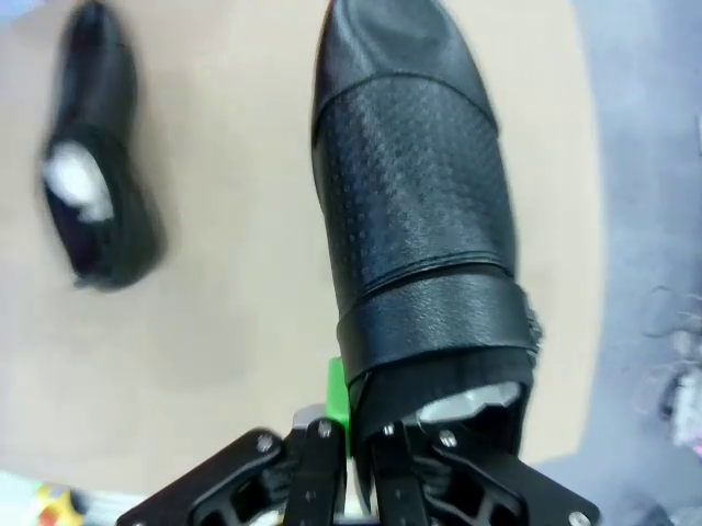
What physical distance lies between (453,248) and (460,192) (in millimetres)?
18

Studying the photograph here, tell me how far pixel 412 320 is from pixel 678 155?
1.847 metres

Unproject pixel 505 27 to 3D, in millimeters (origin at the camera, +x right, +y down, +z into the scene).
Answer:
(142, -224, 299)

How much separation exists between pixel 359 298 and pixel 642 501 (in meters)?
2.685

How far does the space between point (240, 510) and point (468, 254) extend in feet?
0.306

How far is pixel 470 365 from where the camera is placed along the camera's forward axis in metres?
0.099

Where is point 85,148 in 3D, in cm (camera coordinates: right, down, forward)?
(-18.1, -8.4, 22.0)

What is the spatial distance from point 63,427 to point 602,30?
6.211 feet

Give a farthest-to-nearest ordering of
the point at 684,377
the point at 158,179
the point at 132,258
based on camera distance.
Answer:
the point at 684,377
the point at 158,179
the point at 132,258

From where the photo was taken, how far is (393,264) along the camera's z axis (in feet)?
0.373

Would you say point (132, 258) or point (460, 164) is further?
point (132, 258)

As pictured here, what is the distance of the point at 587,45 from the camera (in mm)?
1127

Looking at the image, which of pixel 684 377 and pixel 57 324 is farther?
pixel 684 377

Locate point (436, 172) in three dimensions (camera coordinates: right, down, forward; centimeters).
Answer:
(2.6, -3.0, 11.7)

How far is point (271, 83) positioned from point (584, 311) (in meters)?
0.371

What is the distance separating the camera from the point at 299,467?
88 millimetres

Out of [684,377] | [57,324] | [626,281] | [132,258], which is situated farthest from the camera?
[684,377]

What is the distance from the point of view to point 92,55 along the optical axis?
235 mm

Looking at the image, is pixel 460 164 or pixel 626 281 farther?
pixel 626 281

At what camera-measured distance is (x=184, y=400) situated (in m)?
0.359

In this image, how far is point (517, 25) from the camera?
298mm

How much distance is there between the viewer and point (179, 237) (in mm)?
325

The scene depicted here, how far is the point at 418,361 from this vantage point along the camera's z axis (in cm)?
10.3
